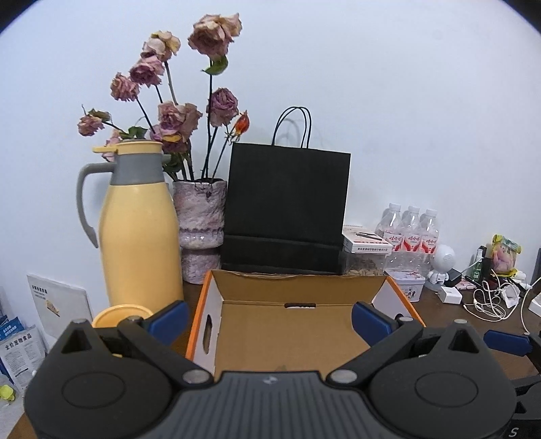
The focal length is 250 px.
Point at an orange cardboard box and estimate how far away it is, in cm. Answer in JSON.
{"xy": [252, 322], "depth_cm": 40.5}
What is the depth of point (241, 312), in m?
0.423
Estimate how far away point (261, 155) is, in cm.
49.9
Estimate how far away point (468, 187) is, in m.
0.589
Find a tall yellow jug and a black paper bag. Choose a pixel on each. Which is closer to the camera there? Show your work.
Tall yellow jug: pixel (139, 247), depth ≈ 32.3 cm
Black paper bag: pixel (286, 196), depth ≈ 51.6 cm
Depths: 32.3 < 51.6
Answer: tall yellow jug
